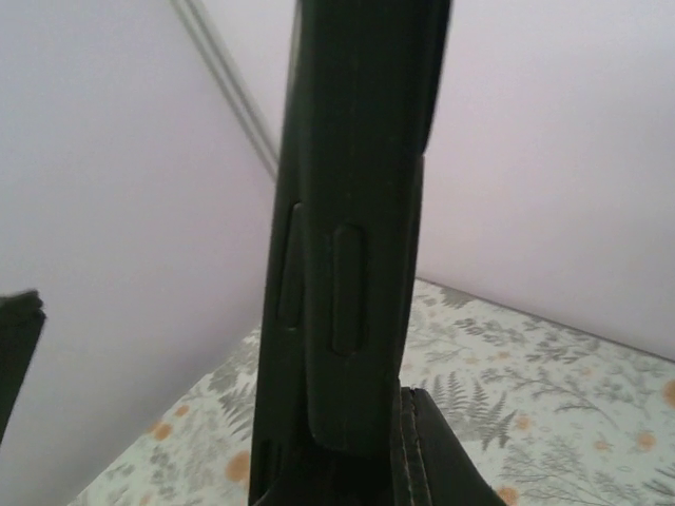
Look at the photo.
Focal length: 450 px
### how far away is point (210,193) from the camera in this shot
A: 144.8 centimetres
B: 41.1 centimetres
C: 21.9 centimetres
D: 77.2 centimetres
D: 77.2 centimetres

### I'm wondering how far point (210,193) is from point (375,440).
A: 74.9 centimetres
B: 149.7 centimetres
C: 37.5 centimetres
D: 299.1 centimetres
A: 74.9 centimetres

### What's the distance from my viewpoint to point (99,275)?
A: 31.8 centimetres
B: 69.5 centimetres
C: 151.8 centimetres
B: 69.5 centimetres

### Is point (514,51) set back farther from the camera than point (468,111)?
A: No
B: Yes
A: No

